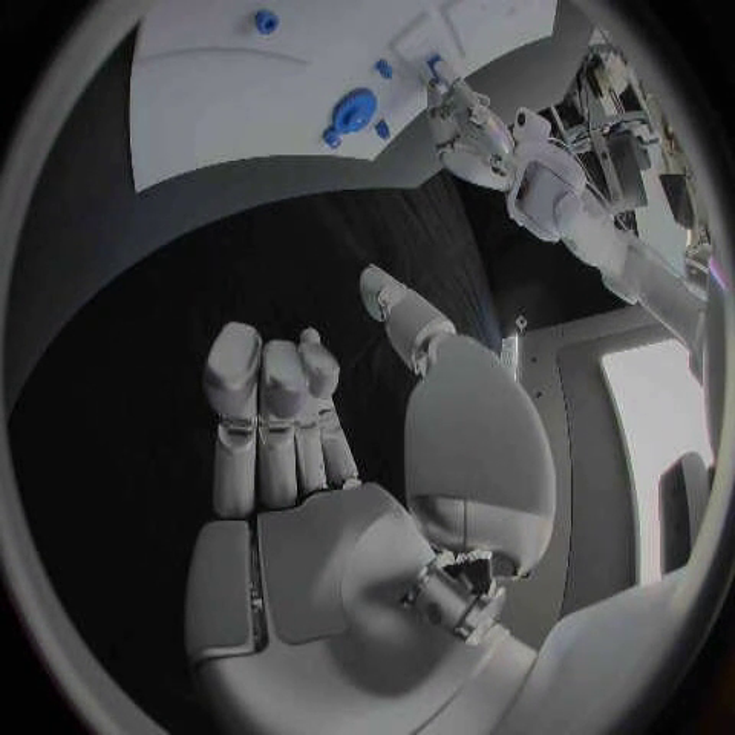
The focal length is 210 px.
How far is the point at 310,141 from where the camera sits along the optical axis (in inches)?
8.33

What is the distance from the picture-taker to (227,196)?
0.687 ft

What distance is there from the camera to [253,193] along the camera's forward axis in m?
0.244

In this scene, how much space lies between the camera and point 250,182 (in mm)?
217

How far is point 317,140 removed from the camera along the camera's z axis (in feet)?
0.709
